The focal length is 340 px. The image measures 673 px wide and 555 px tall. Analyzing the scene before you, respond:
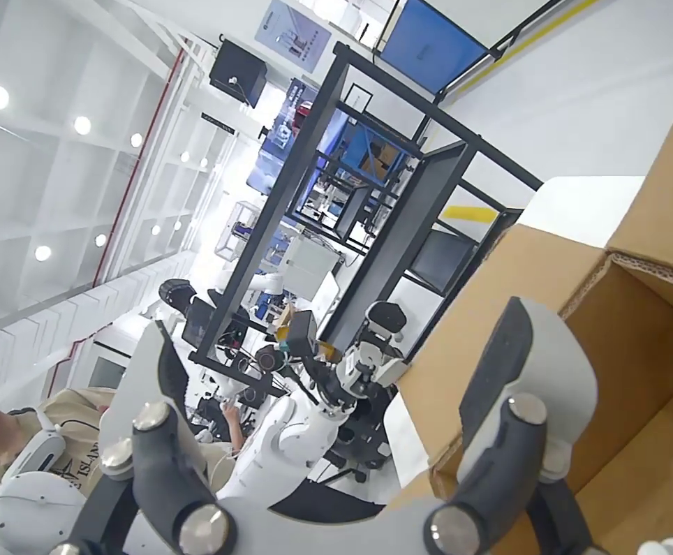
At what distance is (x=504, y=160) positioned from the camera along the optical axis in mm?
775

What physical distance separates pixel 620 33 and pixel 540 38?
1102 millimetres

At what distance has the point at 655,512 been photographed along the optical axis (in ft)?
0.816

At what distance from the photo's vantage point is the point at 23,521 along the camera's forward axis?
1.439 feet

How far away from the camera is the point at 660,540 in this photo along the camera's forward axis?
0.235 m

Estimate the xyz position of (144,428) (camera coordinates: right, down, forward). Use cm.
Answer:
(-4.4, 3.5, 7.5)

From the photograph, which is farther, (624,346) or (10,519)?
(10,519)

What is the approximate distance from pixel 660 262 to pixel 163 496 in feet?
0.888

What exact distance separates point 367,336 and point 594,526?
0.313m

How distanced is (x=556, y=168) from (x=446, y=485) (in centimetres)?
184.8

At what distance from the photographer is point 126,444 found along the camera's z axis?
78 millimetres

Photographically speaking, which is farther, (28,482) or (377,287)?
(377,287)

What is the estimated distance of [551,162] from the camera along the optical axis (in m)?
1.729

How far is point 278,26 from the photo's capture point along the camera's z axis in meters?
3.617

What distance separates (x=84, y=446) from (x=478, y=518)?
1.047m

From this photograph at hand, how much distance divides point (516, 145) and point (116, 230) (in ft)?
17.083

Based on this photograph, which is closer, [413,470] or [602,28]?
[413,470]

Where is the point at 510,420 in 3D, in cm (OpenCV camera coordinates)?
(3.8, 3.2, 7.2)

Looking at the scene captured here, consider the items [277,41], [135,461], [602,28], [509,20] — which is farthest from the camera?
[277,41]

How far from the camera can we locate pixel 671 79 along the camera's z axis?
122.7cm

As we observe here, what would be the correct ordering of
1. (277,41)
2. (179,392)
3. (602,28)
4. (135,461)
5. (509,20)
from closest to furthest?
(135,461) → (179,392) → (602,28) → (509,20) → (277,41)

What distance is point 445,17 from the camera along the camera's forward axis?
3048 mm

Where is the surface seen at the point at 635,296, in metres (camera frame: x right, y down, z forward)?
(0.224, 0.016, 0.241)
